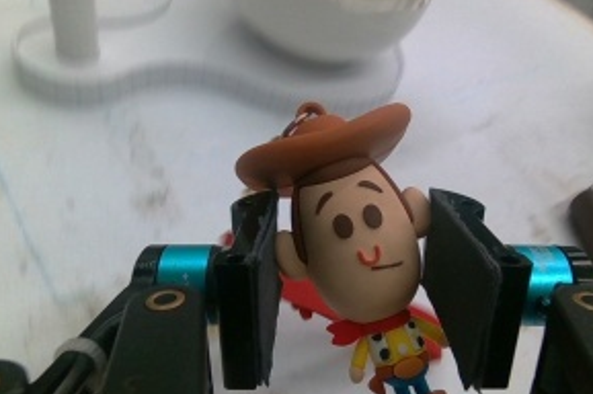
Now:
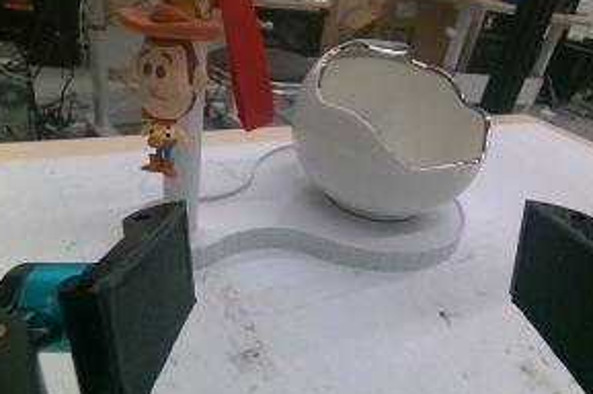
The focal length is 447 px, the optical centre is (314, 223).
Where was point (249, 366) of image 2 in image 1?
[154, 213]
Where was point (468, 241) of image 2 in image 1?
[402, 95]
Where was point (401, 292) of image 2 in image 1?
hidden
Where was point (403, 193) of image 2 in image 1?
[335, 34]
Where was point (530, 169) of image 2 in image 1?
[484, 21]
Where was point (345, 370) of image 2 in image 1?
hidden
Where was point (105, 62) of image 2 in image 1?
out of view
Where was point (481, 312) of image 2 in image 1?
[401, 169]
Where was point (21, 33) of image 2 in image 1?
out of view
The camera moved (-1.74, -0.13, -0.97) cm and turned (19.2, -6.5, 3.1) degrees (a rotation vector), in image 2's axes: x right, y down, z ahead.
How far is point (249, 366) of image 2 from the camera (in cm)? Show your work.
In image 1: (154, 213)
Lens distortion: small
With the camera's turn undone = (154, 213) rotated by (-19.2, 6.5, -3.1) degrees = (207, 373)
Shift in x = 207 - 249 = -42 px
Pixels from centre = 207 - 314 = -107 px
Depth = (focal length * move right - pixels from centre * move ahead) / shift = (447 * (-1.74) - (-107) * (-0.97)) / (-42) = (-777.78 - 103.79) / (-42) = -881.57 / (-42) = 21.0 cm
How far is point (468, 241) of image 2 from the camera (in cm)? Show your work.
In image 1: (402, 95)
Lens distortion: small
With the camera's turn undone = (402, 95) rotated by (-19.2, 6.5, -3.1) degrees = (449, 241)
Shift in x = 449 - 468 = -19 px
Pixels from centre = 449 - 314 = 135 px
Depth = (focal length * move right - pixels from centre * move ahead) / shift = (447 * (-1.74) - 135 * (-0.97)) / (-19) = (-777.78 - (-130.95)) / (-19) = -646.83 / (-19) = 34.0 cm
